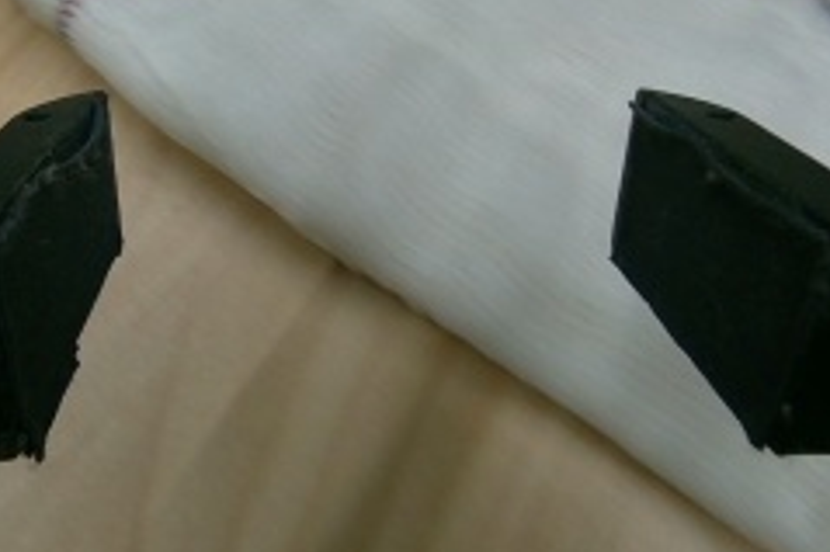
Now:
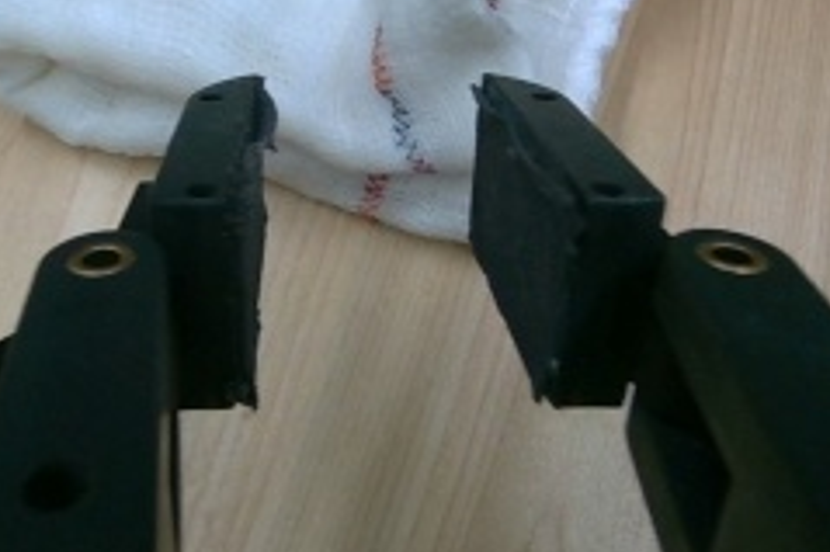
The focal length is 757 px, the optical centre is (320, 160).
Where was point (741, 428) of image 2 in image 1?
on the gripper
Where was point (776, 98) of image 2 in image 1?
out of view
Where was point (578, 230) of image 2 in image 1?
on the gripper
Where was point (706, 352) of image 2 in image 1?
on the gripper
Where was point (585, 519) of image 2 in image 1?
out of view
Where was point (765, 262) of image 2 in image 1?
on the gripper
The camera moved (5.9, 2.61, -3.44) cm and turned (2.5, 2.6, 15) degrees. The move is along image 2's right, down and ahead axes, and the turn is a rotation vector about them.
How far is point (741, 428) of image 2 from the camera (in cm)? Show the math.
In image 1: it moves with the camera, so can't triangulate
Depth ≈ 5.8 cm
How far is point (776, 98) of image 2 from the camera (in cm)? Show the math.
In image 1: out of view, so can't triangulate
Depth ≈ 16.3 cm
